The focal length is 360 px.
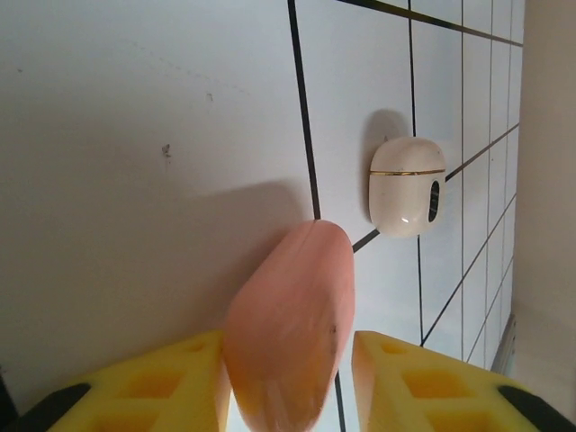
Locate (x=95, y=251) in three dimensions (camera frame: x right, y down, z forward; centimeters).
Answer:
(-3.9, 0.7, 7.3)

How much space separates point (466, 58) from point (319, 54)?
0.656 feet

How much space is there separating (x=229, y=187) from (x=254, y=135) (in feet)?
0.06

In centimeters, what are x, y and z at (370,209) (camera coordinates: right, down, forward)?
(3.7, -0.4, 15.7)

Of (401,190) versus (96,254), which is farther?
(401,190)

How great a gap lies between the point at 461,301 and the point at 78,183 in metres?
0.32

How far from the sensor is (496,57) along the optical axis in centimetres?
34.8

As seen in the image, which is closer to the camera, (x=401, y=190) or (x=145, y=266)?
(x=145, y=266)

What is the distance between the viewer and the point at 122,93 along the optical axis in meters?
0.07

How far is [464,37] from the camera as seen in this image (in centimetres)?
26.0

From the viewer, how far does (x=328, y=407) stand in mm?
151

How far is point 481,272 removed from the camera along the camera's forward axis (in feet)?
1.21

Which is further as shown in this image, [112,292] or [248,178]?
[248,178]

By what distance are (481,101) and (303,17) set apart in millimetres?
265

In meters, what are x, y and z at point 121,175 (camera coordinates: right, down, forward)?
(-0.035, -0.009, 0.076)

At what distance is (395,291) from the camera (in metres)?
0.20

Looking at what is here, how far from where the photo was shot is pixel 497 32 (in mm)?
342

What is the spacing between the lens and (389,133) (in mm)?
174

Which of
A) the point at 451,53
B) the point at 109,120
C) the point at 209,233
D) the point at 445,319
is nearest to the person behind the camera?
the point at 109,120

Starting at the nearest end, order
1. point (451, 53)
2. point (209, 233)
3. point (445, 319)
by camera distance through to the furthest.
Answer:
point (209, 233) → point (451, 53) → point (445, 319)

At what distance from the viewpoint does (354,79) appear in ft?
0.48

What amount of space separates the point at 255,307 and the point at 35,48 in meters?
0.06
